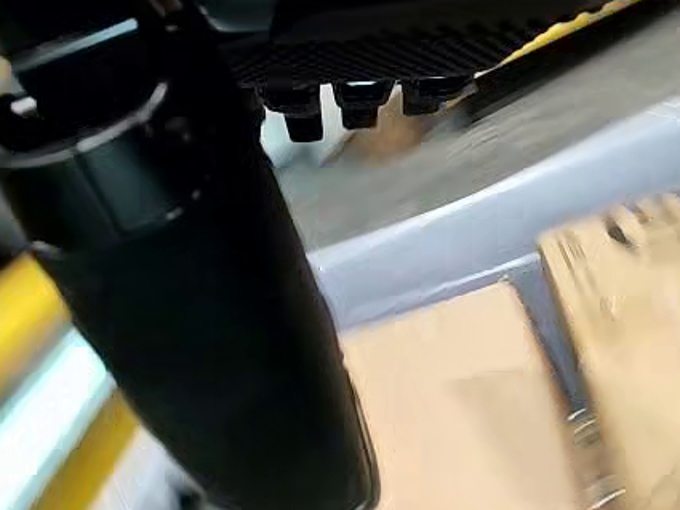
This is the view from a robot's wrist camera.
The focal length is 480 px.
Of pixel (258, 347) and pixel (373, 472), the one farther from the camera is pixel (373, 472).
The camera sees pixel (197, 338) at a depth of 0.06 m.
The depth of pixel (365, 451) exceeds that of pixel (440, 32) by 0.03 m.
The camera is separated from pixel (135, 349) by 0.06 m.
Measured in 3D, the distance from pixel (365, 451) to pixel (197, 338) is 0.04 m.
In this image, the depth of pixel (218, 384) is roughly 0.07 m.
